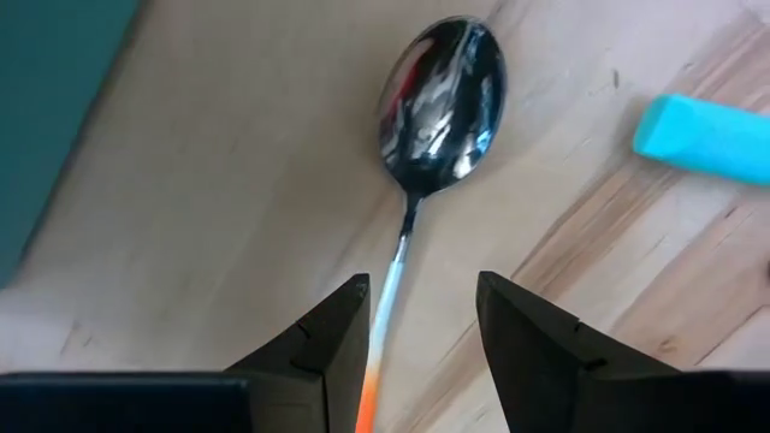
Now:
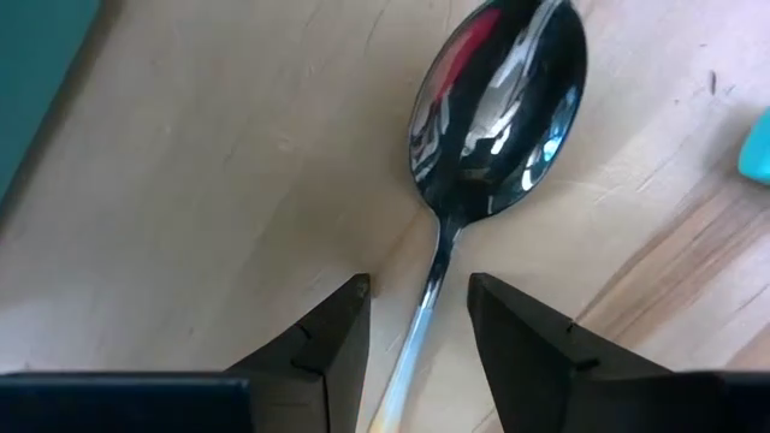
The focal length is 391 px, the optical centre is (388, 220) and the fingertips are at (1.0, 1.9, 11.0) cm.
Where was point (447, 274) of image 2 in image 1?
[413, 235]
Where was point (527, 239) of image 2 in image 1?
[475, 206]
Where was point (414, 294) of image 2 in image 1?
[388, 251]
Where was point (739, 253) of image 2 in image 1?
[642, 211]
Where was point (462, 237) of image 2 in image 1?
[423, 206]
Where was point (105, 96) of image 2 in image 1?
[134, 96]
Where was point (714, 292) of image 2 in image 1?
[624, 244]
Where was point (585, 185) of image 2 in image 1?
[519, 162]
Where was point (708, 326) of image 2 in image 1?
[618, 273]
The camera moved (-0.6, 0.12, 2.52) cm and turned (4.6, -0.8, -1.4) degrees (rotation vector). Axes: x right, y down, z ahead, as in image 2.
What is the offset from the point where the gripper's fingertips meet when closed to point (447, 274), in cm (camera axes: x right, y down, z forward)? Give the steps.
Match in image 1: (413, 235)
Lens distortion: small
Corrected for the turn = (413, 235) rotated by (-4.6, 0.8, 1.4) degrees = (418, 267)
Disparity in x = 418 - 447 = -29 px
Pixels from centre = 418 - 388 = 30 px
Depth = (focal length * move right - pixels from centre * move ahead) / disparity = (391 * (-0.6) - 30 * 2.52) / (-29) = (-234.6 - 75.6) / (-29) = -310.2 / (-29) = 10.7 cm
Right of the camera = (x - centre x) * depth / focal length = (447 - 388) * 10.7 / 391 = 1.6 cm
Down from the camera = (y - centre y) * depth / focal length = (274 - 220) * 10.7 / 391 = 1.5 cm
From the fingertips = (right, down, depth) - fingertips = (1.6, 1.5, 10.7) - (1.0, 1.9, 11.0) = (0.6, -0.4, -0.3) cm
Between the fingers? yes
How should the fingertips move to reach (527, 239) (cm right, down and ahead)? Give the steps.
Match in image 1: (475, 206)
Lens distortion: small
Corrected for the turn = (475, 206) rotated by (-4.6, 0.8, 1.4) degrees = (481, 240)
Disparity in x = 481 - 527 = -46 px
Pixels from centre = 481 - 388 = 93 px
Depth = (focal length * move right - pixels from centre * move ahead) / disparity = (391 * (-0.6) - 93 * 2.52) / (-46) = (-234.6 - 234.36) / (-46) = -468.96 / (-46) = 10.2 cm
Right of the camera = (x - centre x) * depth / focal length = (527 - 388) * 10.2 / 391 = 3.6 cm
Down from the camera = (y - centre y) * depth / focal length = (239 - 220) * 10.2 / 391 = 0.5 cm
From the fingertips = (right, down, depth) - fingertips = (3.6, 0.5, 10.2) - (1.0, 1.9, 11.0) = (2.6, -1.4, -0.8) cm
Between the fingers? maybe
